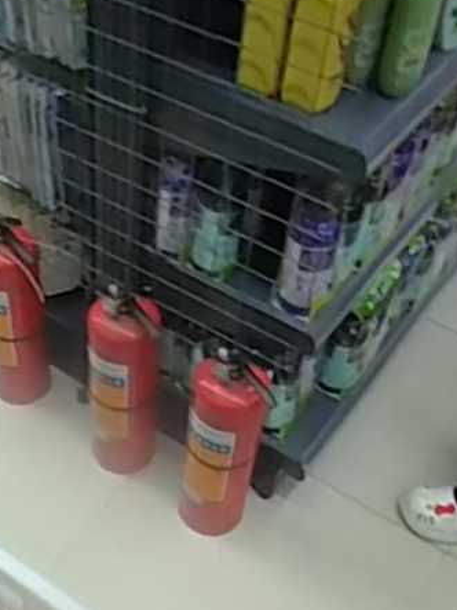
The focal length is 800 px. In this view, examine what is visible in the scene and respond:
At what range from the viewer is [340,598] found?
1451mm

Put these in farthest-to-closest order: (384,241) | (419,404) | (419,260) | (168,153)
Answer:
(419,404) > (419,260) > (384,241) > (168,153)

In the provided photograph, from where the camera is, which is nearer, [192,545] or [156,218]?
[156,218]

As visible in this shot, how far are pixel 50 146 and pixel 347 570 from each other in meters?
0.939

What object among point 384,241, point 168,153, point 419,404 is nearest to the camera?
point 168,153

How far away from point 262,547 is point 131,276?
58.3 centimetres

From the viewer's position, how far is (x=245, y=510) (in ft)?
5.090

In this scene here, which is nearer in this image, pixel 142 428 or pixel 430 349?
pixel 142 428

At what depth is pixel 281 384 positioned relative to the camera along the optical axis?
55.77 inches

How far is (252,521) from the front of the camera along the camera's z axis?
5.072ft

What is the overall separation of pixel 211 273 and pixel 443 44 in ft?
1.612

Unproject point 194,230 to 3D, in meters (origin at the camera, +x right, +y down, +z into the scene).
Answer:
(-0.056, -0.120, 1.333)

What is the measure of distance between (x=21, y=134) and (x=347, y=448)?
42.72 inches

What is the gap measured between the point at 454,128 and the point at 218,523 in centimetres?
89.5

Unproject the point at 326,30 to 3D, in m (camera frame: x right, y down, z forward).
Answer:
(0.114, -0.322, 1.008)

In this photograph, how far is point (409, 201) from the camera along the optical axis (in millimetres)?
1521

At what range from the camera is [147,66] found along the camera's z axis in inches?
46.64

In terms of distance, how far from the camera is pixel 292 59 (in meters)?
1.093

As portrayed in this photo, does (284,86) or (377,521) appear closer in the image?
(284,86)

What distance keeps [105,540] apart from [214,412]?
540 millimetres

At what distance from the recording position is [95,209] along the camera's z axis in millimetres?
1426

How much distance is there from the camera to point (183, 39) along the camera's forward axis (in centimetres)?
113.2

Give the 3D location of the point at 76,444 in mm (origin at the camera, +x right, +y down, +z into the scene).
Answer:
(-329, 300, 1691)
